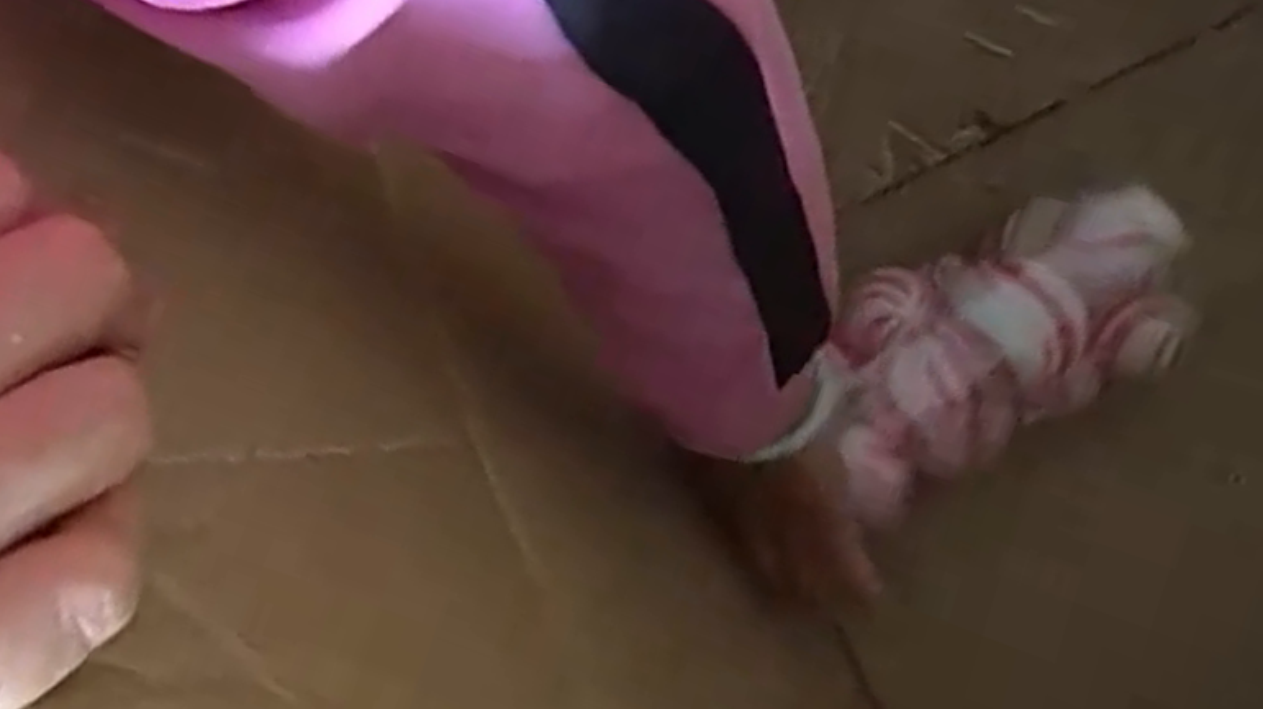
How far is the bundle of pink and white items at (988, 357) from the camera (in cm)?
57.0
